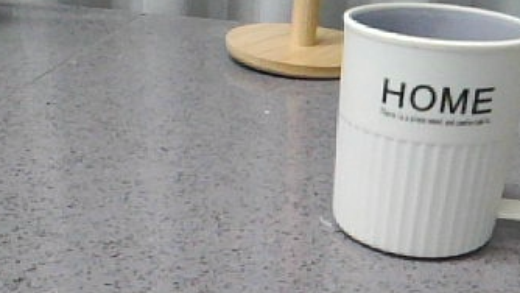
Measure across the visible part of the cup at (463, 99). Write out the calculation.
True span ≈ 11.6 cm
Edge pixels: (452, 256), (471, 8)
Apparent span = √((471 - 452)² + (256 - 8)²) = 249 px
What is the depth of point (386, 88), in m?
0.307
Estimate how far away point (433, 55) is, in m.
0.293
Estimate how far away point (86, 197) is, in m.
0.370
